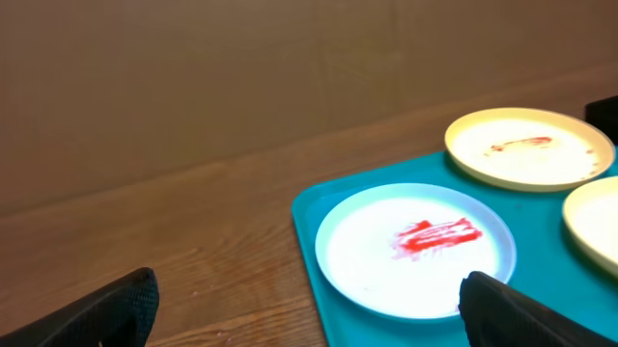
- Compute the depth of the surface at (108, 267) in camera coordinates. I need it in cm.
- About 39.1 centimetres
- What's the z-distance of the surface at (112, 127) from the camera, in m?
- About 0.554 metres
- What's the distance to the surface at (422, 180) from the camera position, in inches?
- About 16.7 inches
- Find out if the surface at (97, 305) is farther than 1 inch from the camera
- Yes
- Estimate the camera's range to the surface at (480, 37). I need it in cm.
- About 61.9 centimetres
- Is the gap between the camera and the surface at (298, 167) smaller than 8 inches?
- No
